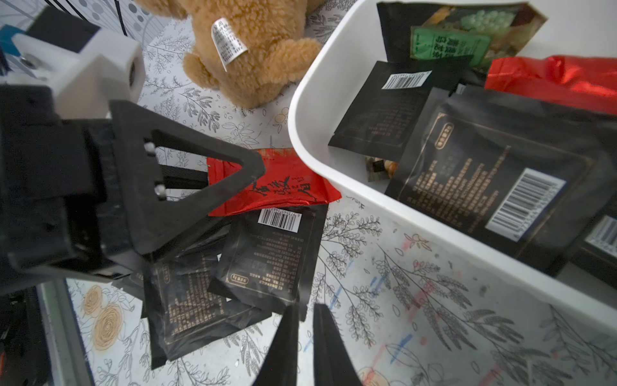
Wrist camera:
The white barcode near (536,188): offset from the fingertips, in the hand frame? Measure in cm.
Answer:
right 11.8 centimetres / up 4.0 centimetres / forward 3.8 centimetres
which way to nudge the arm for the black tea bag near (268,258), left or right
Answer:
left
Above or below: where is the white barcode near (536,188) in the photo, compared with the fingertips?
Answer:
above
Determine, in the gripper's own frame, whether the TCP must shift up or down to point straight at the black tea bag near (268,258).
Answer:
down
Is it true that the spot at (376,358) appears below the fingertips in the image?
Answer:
yes
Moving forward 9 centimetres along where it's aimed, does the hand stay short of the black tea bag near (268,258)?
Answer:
no
